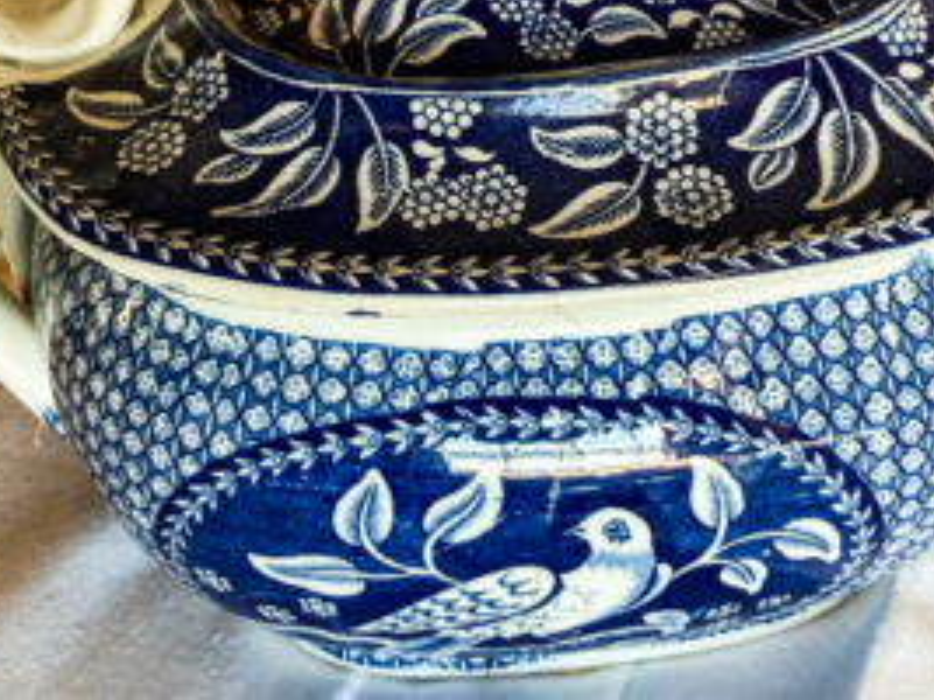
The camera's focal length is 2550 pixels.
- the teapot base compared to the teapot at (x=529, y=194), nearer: teapot
